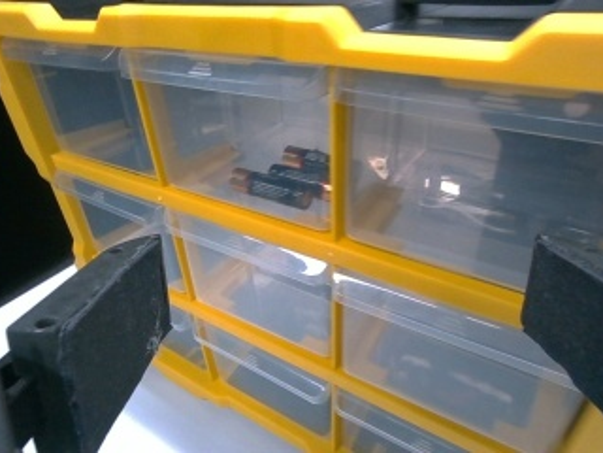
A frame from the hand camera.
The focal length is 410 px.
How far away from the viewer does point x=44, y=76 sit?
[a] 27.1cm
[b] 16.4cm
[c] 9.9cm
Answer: a
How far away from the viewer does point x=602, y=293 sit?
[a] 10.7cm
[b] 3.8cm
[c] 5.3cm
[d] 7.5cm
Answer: d
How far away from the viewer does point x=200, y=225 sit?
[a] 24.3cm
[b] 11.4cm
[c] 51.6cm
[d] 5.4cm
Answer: a
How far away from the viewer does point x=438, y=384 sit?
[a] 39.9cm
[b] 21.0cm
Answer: b
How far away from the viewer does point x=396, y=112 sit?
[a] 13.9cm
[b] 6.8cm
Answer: a
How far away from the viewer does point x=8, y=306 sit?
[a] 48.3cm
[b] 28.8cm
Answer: a
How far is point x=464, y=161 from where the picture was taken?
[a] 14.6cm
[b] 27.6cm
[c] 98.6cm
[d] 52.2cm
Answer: a
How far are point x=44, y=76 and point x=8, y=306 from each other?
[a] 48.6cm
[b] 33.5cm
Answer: b
